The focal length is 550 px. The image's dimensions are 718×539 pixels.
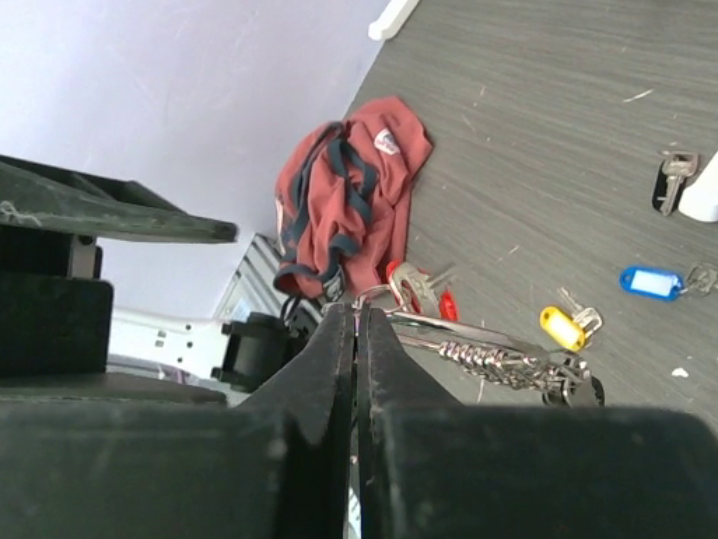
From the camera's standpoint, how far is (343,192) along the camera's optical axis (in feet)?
2.15

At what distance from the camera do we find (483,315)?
0.54m

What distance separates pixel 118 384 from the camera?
7.20 inches

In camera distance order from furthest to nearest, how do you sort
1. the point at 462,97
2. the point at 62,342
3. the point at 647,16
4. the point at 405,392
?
the point at 462,97 > the point at 647,16 > the point at 62,342 > the point at 405,392

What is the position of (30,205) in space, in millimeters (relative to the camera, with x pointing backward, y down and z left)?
(-166, -20, 100)

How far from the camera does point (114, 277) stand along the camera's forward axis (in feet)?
2.76

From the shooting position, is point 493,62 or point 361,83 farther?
point 361,83

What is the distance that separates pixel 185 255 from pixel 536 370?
735mm

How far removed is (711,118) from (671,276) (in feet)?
0.43

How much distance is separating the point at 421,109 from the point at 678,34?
0.30m

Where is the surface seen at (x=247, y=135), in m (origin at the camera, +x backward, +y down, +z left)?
(-0.832, -0.205, 0.170)

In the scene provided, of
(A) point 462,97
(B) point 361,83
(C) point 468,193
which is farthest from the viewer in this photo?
(B) point 361,83

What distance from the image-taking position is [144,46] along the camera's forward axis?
2.331 feet

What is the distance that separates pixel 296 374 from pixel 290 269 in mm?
637

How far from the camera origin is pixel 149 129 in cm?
76.4

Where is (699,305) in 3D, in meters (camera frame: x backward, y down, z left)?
(-0.395, 0.026, -0.247)

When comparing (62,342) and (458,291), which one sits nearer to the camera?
(62,342)

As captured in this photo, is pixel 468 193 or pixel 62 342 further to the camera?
pixel 468 193

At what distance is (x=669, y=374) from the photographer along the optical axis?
39.8 centimetres

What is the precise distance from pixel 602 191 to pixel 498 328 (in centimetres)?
15.4

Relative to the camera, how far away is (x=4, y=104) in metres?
0.67

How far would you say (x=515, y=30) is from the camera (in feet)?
1.98

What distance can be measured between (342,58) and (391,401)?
2.728 feet
